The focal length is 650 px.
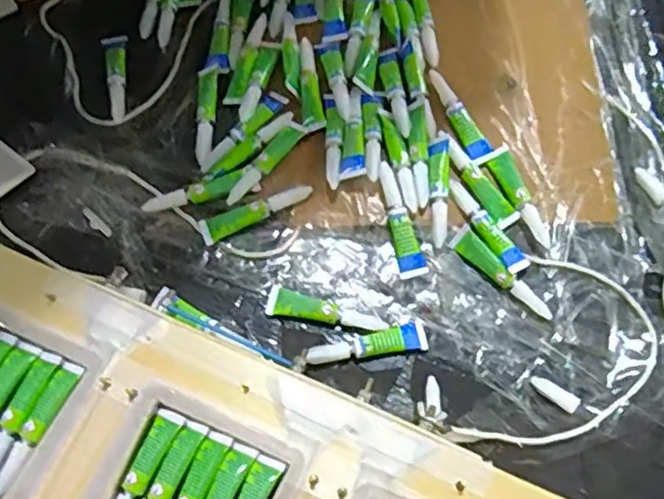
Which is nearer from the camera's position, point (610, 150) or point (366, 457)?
point (366, 457)

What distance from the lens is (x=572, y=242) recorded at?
1.508 ft

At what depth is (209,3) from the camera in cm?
53.3

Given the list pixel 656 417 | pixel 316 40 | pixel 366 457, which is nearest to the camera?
pixel 366 457

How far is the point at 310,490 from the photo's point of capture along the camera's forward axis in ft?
1.203

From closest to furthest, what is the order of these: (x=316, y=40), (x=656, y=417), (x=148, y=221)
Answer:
(x=656, y=417) → (x=148, y=221) → (x=316, y=40)

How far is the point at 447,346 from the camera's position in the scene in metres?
0.435

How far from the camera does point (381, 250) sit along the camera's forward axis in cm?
45.4

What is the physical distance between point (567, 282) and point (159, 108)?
0.328 m

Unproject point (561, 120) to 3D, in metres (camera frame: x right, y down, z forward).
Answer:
(0.174, -0.097, 0.494)

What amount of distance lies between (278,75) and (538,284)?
0.246 m

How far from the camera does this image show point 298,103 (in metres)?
0.491

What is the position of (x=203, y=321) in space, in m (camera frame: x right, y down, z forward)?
(-0.084, 0.047, 0.428)

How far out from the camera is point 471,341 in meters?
0.437

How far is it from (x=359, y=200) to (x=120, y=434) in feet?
0.710

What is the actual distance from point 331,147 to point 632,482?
0.960 feet

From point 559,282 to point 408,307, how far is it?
10.7 centimetres

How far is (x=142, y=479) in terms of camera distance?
0.372 m

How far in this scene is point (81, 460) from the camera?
372mm

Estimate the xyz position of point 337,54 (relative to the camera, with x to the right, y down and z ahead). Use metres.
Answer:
(0.004, -0.149, 0.501)

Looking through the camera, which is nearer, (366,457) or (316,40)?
(366,457)

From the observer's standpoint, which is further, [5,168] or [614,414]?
[5,168]

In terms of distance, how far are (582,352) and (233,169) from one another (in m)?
0.272
